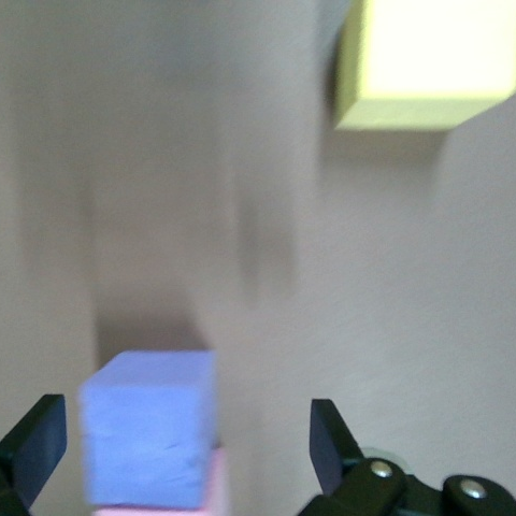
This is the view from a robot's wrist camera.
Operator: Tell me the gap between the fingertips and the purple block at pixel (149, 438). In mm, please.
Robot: 37
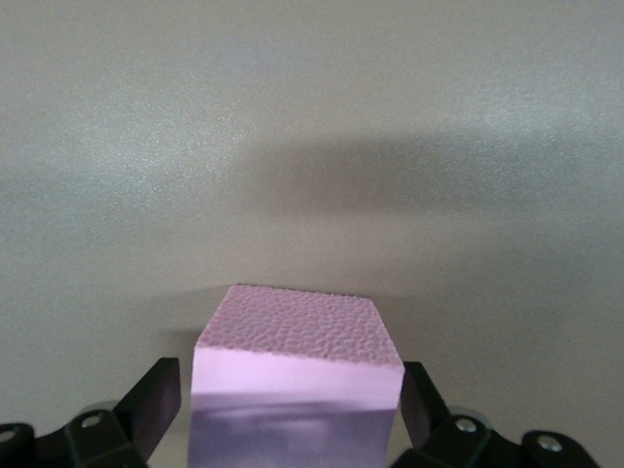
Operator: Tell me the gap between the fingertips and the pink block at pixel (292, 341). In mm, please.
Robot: 58
